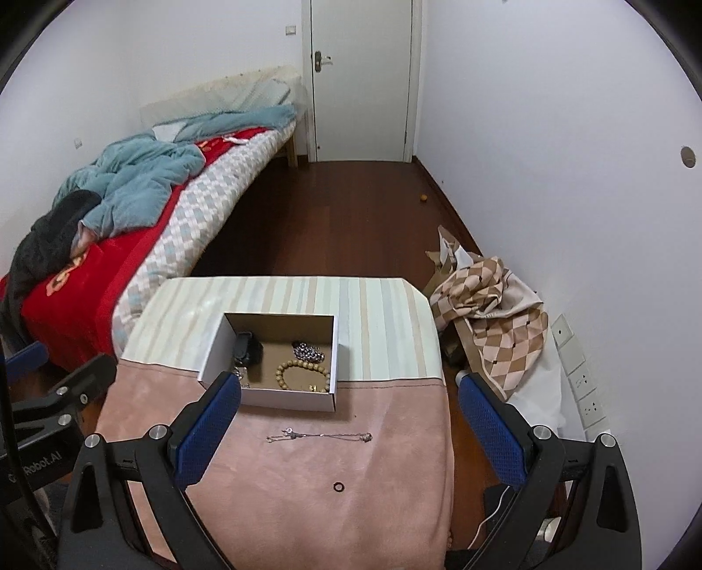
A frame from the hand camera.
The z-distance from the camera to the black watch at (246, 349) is 14in.
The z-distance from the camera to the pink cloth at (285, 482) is 11in.
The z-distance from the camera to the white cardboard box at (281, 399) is 12in.
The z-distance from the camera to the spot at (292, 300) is 19in.
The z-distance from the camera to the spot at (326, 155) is 85in.
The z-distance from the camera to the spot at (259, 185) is 73in.
